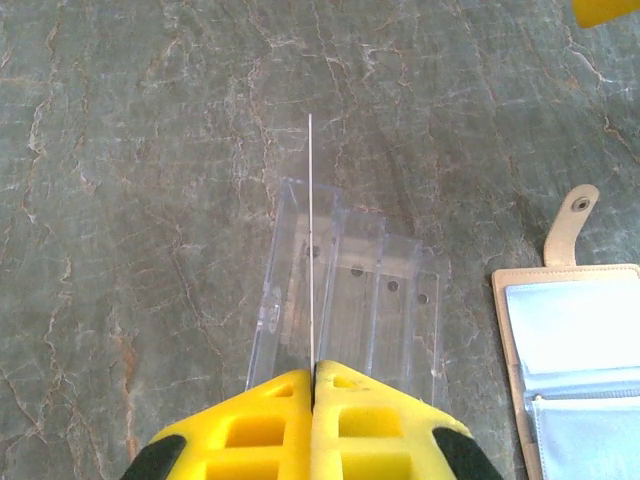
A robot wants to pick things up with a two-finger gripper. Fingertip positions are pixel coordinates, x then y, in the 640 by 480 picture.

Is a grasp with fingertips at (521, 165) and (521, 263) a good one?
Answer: No

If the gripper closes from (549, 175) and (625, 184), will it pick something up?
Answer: No

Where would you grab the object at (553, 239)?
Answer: [[528, 226], [589, 226]]

